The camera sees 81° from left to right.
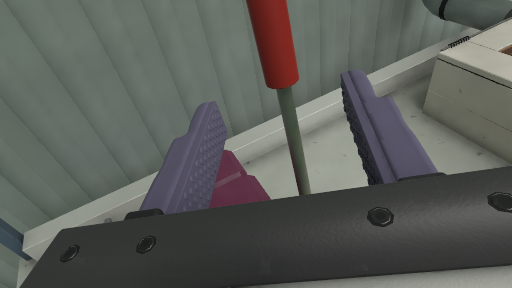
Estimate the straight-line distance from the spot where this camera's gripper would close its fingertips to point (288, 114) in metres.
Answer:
0.087

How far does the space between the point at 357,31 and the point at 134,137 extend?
0.757 meters

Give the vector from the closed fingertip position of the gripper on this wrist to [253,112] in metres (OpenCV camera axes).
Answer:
(-0.020, -0.081, 0.813)

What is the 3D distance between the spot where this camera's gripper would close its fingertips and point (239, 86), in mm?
749

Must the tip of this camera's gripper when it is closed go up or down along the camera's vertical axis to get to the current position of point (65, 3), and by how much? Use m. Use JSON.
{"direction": "up", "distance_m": 0.256}

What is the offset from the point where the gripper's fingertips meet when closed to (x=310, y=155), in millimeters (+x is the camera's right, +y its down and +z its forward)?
(118, 47, 561)

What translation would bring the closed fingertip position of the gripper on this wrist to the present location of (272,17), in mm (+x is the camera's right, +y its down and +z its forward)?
(-1, -60, 39)

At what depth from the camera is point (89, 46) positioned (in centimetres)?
64.8

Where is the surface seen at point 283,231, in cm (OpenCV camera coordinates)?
(0.6, 1.8, 6.0)

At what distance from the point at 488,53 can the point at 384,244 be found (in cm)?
74.8

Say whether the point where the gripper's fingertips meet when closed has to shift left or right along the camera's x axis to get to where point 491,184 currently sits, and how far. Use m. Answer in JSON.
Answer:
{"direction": "right", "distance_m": 0.032}

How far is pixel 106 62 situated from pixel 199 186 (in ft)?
2.233

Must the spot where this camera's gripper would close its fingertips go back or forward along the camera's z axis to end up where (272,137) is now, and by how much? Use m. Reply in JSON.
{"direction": "forward", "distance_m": 0.568}

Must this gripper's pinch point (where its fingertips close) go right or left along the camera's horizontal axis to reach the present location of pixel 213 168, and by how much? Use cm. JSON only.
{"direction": "left", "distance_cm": 3.1}

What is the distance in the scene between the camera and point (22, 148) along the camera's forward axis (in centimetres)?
70.3

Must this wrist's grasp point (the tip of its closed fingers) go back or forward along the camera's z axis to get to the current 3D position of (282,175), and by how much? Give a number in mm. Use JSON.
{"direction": "forward", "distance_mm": 530}

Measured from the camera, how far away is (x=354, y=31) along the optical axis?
957 mm

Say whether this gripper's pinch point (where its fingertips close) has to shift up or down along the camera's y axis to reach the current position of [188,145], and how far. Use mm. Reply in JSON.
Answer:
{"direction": "down", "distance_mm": 21}

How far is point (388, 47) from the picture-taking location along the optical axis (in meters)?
1.082

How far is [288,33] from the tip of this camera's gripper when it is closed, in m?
0.074
